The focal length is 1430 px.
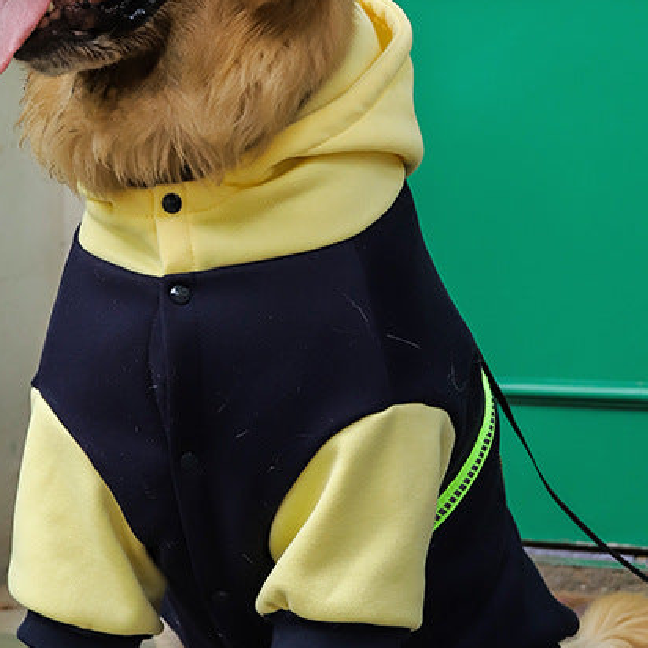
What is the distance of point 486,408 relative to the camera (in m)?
2.17

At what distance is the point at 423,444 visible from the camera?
1803mm

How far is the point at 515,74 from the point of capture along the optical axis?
342cm

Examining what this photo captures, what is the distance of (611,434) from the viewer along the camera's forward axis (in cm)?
339

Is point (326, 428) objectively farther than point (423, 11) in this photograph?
No

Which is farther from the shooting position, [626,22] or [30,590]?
[626,22]

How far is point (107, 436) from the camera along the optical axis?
5.93 feet

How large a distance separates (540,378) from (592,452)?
8.3 inches

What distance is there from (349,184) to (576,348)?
1.69 meters

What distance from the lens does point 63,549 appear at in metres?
1.84

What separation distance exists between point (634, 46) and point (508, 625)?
167cm

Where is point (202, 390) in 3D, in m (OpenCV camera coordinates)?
(-0.15, 0.08, 1.76)

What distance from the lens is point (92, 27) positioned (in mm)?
1830

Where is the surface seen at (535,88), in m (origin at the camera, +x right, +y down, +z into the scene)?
(0.50, -0.55, 3.41)

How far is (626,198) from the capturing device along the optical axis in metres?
3.37

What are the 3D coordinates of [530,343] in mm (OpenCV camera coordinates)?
(493, 47, 3459)

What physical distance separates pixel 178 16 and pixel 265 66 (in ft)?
0.45

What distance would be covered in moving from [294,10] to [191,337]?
46cm

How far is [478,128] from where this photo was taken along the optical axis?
3464mm

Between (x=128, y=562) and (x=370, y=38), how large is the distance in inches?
30.9
